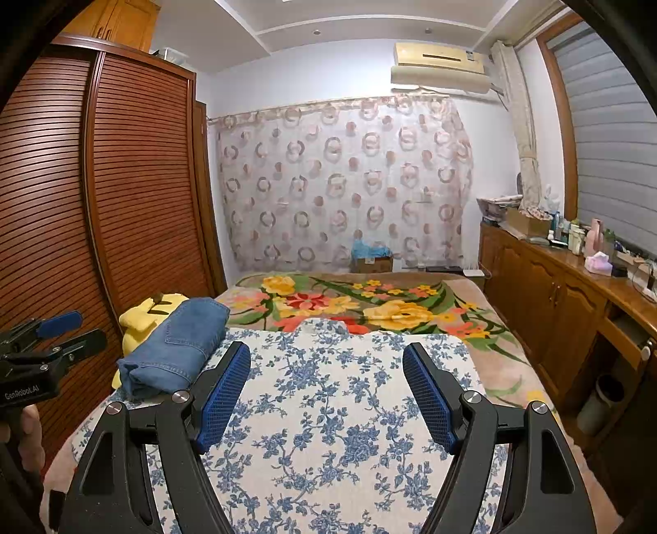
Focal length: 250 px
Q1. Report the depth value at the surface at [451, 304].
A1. approx. 1.19 metres

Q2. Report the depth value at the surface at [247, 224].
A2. approx. 2.32 metres

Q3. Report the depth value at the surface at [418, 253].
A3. approx. 2.18 metres

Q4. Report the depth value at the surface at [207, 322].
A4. approx. 0.53 metres

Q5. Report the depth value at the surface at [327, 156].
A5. approx. 2.02 metres

